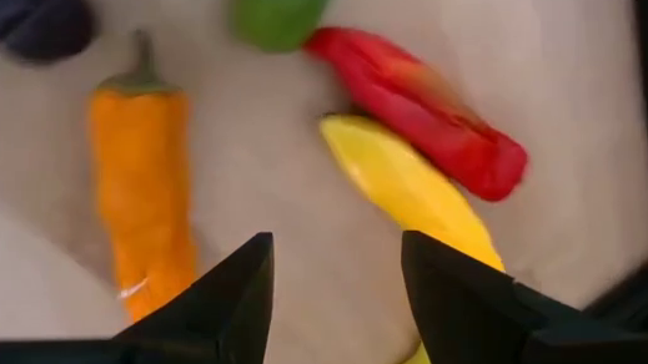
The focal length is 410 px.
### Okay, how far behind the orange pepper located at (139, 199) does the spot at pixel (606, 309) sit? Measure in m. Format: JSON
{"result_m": 0.184}

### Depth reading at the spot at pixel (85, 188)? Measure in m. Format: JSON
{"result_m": 0.152}

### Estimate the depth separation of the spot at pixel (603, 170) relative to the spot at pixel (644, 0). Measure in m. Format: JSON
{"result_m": 0.039}

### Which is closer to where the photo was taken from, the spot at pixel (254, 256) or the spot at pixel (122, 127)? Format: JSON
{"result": "spot at pixel (254, 256)"}

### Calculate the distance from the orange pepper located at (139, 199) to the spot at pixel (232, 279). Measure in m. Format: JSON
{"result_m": 0.077}

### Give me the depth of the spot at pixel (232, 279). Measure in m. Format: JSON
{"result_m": 0.076}

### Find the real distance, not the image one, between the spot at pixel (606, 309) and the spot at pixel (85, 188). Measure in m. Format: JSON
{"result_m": 0.363}

